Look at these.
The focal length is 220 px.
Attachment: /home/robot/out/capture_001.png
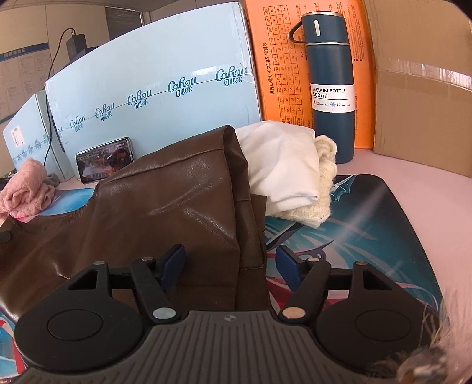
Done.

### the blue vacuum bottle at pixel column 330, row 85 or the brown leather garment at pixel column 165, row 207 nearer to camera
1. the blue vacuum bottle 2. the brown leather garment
2.

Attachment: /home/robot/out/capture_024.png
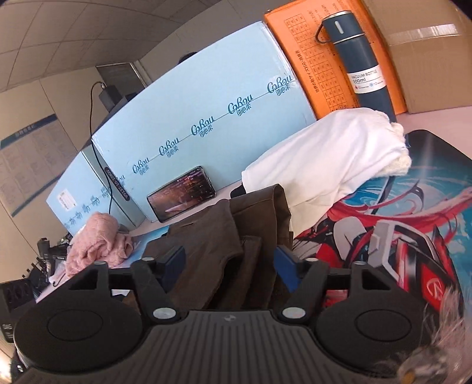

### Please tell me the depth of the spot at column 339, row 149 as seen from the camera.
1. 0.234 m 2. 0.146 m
1.

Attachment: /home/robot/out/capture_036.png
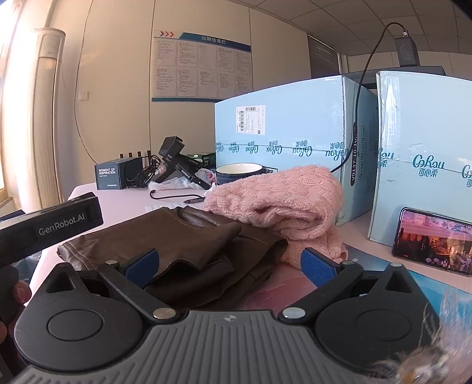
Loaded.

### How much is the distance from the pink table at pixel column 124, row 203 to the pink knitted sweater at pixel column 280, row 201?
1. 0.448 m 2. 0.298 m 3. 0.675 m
1.

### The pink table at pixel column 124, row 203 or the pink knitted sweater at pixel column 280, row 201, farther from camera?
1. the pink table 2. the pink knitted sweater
1.

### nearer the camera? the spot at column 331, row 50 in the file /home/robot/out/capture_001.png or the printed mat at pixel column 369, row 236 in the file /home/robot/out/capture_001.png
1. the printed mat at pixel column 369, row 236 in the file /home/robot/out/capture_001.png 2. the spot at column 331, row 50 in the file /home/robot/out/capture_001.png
1.

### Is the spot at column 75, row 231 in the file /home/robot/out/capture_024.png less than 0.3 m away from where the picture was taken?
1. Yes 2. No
2.

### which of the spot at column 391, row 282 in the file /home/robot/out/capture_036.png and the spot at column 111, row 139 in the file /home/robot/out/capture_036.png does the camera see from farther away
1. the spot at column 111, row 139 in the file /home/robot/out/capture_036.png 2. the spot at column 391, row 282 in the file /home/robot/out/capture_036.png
1.

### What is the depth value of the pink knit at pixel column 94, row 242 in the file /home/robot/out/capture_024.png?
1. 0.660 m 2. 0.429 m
2.

